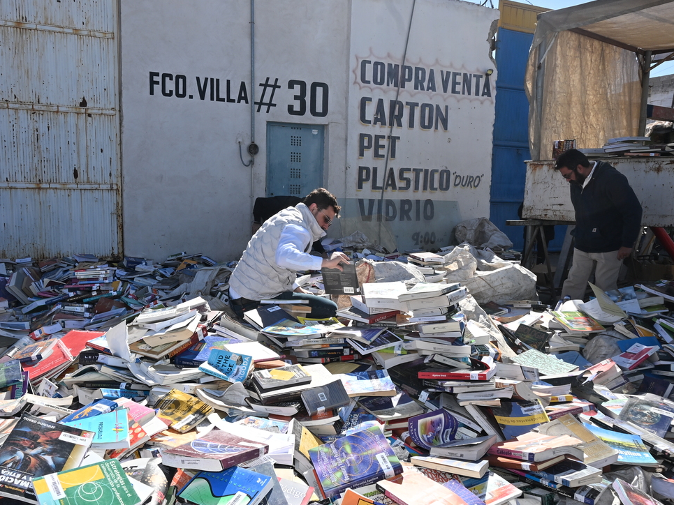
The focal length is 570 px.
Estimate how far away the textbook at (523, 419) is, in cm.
304.9
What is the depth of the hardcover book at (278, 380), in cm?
317.0
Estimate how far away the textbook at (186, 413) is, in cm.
295.4
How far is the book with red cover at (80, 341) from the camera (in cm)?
393.8
